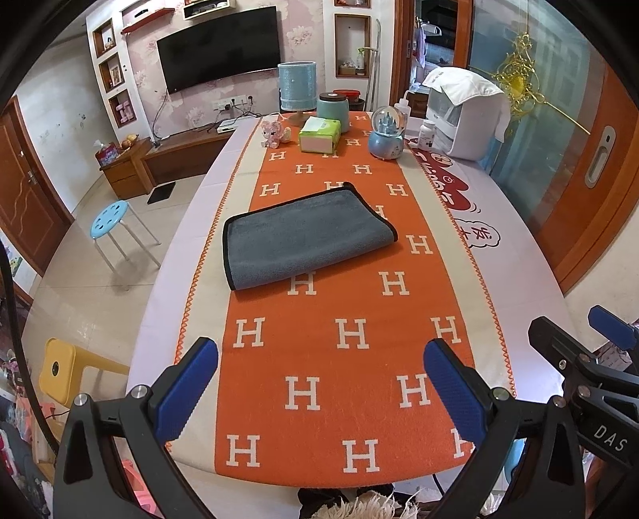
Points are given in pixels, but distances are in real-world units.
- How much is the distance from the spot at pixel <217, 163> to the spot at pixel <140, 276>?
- 119.1 centimeters.
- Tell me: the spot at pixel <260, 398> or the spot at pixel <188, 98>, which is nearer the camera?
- The spot at pixel <260, 398>.
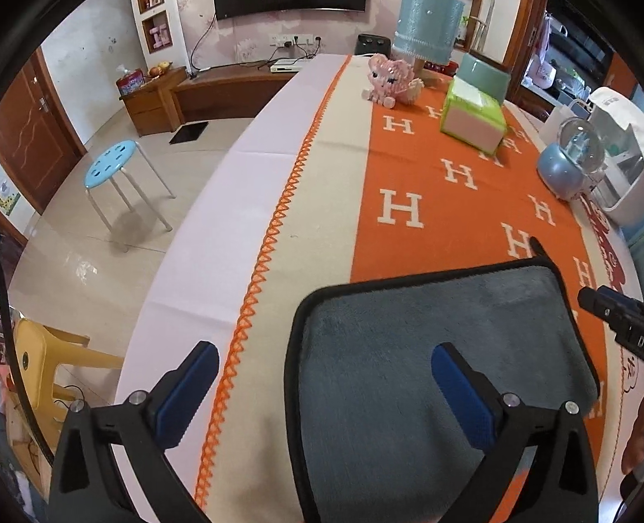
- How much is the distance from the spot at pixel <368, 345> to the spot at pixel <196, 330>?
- 12.8 centimeters.
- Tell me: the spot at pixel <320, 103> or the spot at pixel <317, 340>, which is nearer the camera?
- The spot at pixel <317, 340>.
